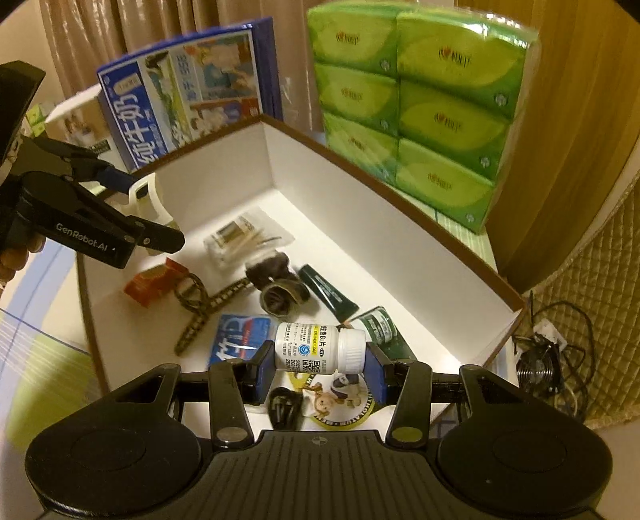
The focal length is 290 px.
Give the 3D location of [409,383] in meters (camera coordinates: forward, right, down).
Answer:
(0.082, 0.027, 0.032)

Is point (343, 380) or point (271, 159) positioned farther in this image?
point (271, 159)

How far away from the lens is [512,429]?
0.05m

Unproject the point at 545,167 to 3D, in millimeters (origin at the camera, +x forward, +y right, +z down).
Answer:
(465, 479, -230)

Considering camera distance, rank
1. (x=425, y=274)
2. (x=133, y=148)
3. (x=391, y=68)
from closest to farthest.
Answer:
(x=425, y=274) → (x=391, y=68) → (x=133, y=148)

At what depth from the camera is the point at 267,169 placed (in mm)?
382

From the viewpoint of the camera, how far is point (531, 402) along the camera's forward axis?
0.193 ft

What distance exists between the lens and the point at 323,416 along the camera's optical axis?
0.765ft

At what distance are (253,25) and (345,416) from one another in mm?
444

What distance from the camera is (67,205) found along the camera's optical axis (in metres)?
0.12

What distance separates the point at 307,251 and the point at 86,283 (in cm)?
23.6

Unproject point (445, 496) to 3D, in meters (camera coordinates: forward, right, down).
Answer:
(0.038, 0.022, 0.038)

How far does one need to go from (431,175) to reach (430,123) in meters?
0.07

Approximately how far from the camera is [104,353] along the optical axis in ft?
0.54

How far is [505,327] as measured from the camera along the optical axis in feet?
0.56

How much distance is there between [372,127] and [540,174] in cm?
43.0

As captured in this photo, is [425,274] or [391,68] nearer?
[425,274]

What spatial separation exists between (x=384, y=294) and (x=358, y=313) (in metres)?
0.04

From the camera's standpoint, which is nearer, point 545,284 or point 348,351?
point 348,351

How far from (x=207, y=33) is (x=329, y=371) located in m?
0.41

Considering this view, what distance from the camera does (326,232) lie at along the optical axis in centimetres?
34.8

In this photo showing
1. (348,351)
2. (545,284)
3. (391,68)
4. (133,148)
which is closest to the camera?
(348,351)

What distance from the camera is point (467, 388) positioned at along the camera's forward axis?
0.242 feet
